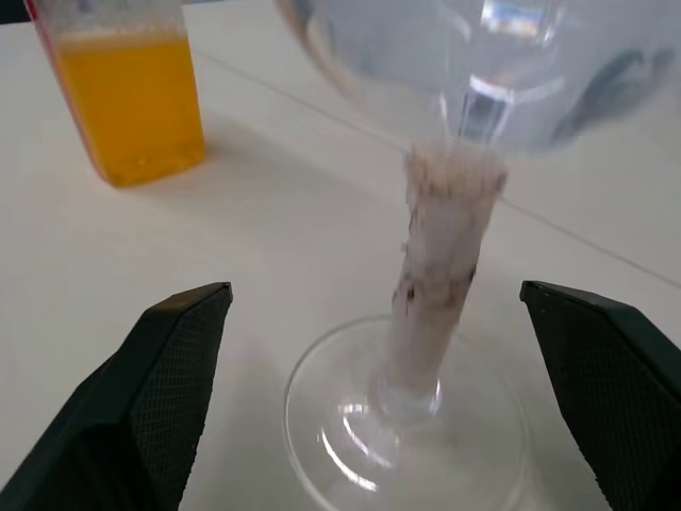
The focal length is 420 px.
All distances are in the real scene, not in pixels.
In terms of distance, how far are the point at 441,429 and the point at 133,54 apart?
0.661 ft

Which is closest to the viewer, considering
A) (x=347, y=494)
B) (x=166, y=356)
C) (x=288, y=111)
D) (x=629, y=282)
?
(x=166, y=356)

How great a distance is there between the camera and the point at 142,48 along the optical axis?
0.192 metres

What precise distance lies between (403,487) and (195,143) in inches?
7.71

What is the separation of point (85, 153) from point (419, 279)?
230 mm

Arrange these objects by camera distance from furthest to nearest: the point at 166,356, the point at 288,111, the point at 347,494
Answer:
the point at 288,111
the point at 347,494
the point at 166,356

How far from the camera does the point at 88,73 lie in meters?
0.186

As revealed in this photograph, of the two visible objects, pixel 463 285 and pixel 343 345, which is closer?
pixel 463 285

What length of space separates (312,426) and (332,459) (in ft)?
0.035

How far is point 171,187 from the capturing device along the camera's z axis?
0.218 m

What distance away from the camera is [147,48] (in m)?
0.193

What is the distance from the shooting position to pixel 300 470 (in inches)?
4.23

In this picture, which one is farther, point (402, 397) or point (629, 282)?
point (629, 282)

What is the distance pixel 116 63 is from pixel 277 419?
0.569ft

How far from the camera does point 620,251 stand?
199mm

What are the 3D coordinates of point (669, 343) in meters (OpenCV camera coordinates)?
(0.054, 0.014, 0.066)

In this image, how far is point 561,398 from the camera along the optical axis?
0.082 metres

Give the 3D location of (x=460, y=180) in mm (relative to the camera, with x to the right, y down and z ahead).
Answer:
(22, -13, 75)

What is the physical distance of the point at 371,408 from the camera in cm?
12.3

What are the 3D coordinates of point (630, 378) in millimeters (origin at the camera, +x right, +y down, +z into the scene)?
(46, 19, 65)

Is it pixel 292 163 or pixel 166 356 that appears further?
pixel 292 163

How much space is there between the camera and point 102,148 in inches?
7.90
